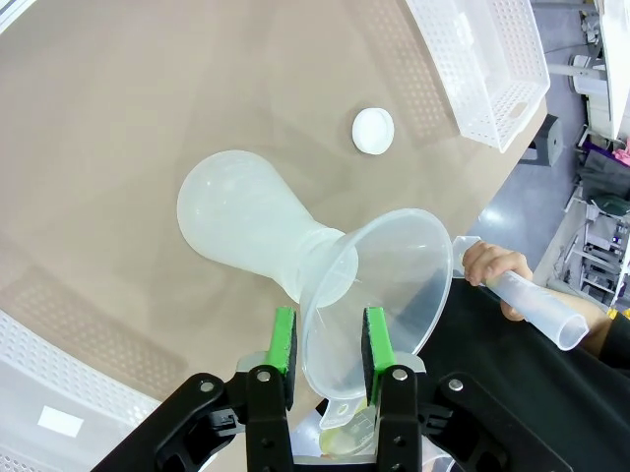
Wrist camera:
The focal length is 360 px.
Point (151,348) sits 0.331 m from the camera.
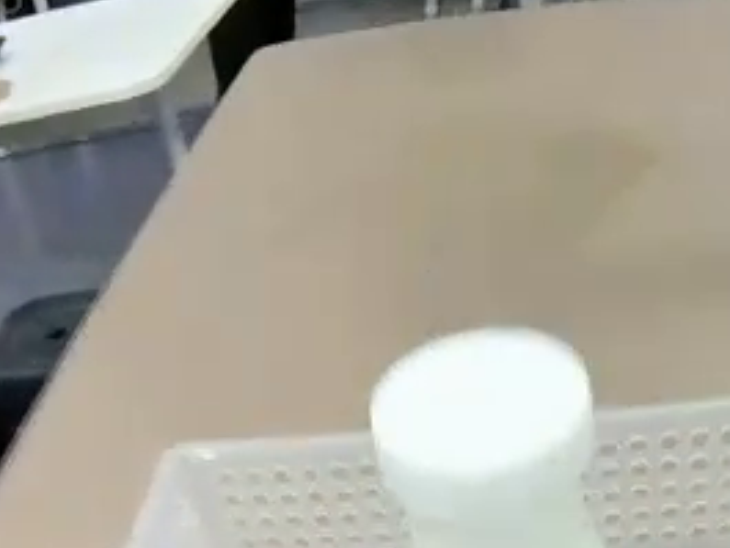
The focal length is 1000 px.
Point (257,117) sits 0.955 m from the camera.
